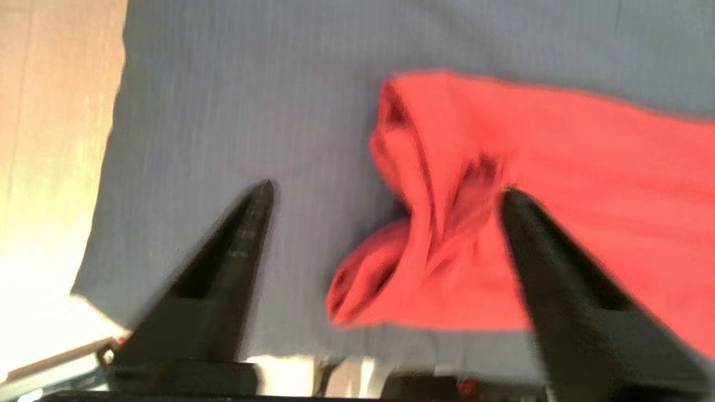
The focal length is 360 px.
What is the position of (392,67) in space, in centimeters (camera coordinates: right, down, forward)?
(2.2, -8.8, 23.1)

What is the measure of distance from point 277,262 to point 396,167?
0.313 feet

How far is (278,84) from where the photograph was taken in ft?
0.716

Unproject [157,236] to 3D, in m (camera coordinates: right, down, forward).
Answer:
(-0.125, 0.019, 0.225)

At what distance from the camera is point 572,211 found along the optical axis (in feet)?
0.747

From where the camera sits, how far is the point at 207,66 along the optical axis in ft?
0.714

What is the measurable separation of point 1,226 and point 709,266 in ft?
3.865

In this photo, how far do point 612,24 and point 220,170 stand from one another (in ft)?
0.957

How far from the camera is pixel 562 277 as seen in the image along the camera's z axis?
7.9cm

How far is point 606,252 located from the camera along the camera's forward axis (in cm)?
23.0

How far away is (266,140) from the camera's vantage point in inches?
8.60

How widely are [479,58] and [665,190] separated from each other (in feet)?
0.487

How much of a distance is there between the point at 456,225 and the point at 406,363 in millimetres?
125

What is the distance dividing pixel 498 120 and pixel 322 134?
112 millimetres

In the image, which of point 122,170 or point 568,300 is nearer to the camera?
point 568,300

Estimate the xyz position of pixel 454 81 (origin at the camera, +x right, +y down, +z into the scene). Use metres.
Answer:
(0.061, -0.078, 0.228)

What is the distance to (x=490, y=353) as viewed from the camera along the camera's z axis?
271 mm

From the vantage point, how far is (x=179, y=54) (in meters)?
0.219

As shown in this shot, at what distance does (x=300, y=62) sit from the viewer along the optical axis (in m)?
0.220

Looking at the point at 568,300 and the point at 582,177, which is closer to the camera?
the point at 568,300
